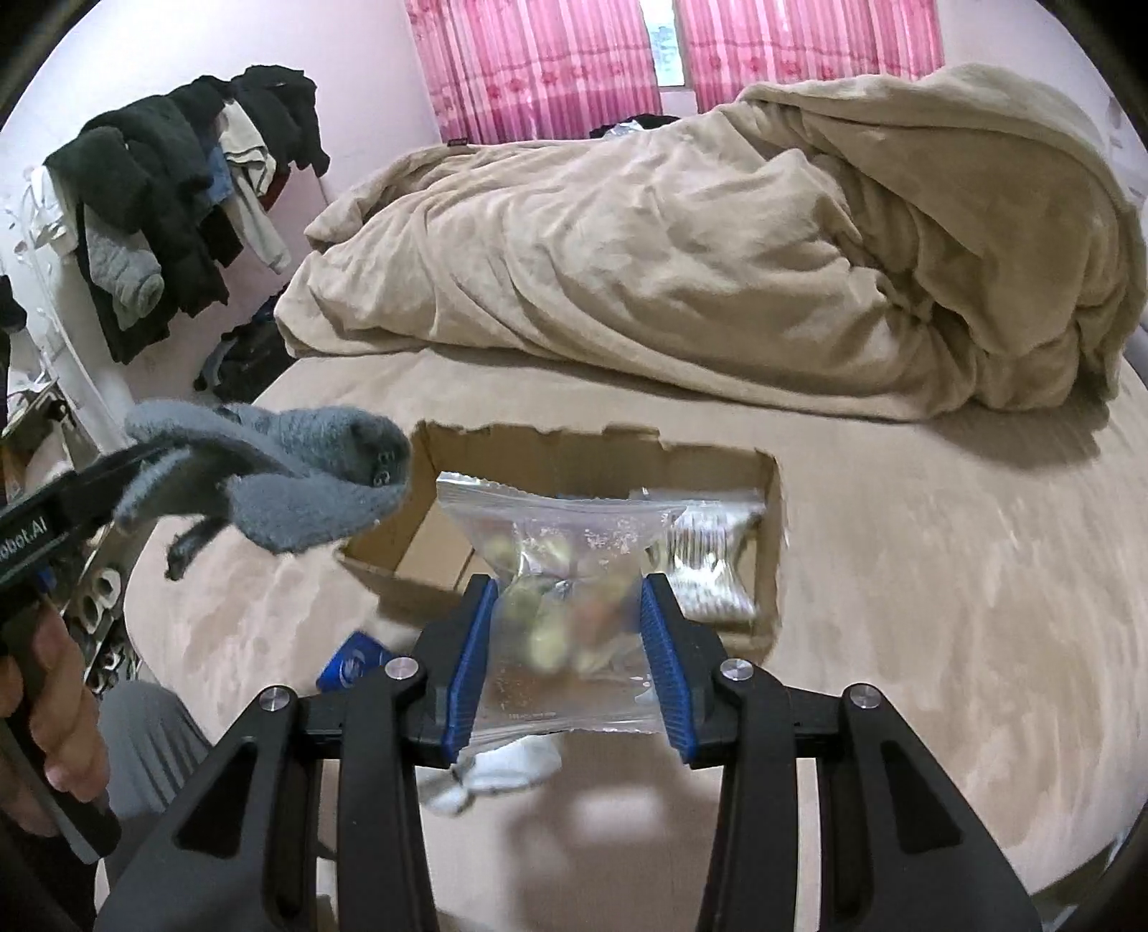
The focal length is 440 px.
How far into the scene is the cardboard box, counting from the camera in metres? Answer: 0.304
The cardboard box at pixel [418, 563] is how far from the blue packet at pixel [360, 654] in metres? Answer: 0.083
